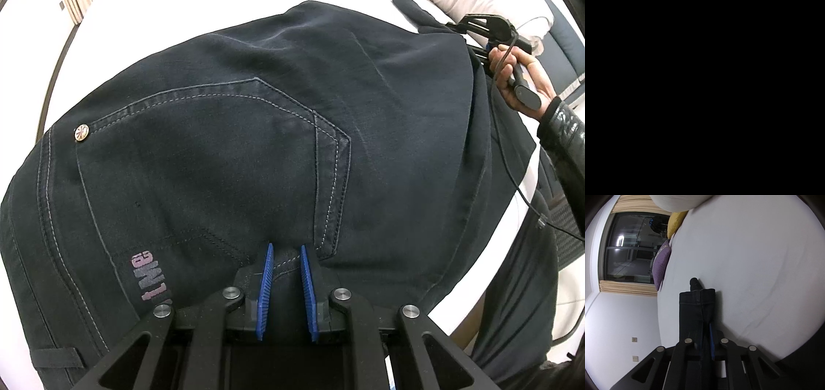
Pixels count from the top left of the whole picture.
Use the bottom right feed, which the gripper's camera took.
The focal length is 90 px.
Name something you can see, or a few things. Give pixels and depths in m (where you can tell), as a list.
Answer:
- pant leg (696, 303): 0.130 m
- purple cushion (661, 265): 0.680 m
- white sheet (750, 262): 0.094 m
- yellow cushion (674, 223): 0.550 m
- dark window (629, 247)

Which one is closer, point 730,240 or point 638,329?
point 730,240

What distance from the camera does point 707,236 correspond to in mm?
186

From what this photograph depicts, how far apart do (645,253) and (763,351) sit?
3153 mm

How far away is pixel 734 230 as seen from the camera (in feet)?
0.375

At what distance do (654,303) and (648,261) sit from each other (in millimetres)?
1557

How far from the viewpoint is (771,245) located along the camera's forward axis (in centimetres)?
6.8

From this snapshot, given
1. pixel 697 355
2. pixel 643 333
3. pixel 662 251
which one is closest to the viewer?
pixel 697 355

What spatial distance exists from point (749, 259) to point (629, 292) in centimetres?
249.2

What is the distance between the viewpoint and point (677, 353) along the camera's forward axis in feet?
0.201

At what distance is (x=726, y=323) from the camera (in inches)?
4.78

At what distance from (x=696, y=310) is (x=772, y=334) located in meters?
0.104

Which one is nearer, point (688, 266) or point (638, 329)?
point (688, 266)

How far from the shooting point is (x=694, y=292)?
5.16 inches

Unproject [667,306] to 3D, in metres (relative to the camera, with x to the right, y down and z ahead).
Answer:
(-0.200, 0.044, 0.477)

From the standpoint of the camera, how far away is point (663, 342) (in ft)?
1.980

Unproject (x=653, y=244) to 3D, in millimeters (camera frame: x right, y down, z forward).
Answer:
(-1486, -1601, 2048)

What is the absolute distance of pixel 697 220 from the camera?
0.261 meters
